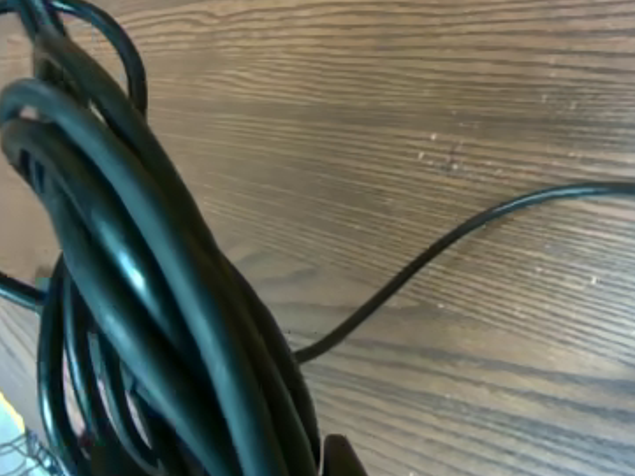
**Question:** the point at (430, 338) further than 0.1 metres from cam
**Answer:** Yes

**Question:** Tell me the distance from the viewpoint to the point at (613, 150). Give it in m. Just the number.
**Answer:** 0.218

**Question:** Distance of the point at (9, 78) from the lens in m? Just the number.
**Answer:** 0.702

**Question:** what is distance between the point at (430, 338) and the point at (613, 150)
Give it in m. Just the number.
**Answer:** 0.113

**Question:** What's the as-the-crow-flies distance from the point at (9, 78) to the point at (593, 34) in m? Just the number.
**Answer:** 0.691

